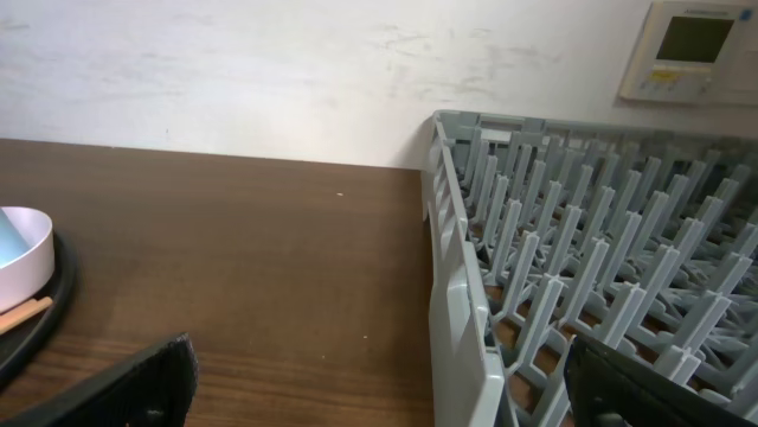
Query: After spinning the image a half circle, would the small white dish at (27,272) lie left or right of centre?
Result: right
Query: If this photo were flipped top to bottom, which half would the part of the shallow black tray at (21,342) appear in, left or right?
Result: left
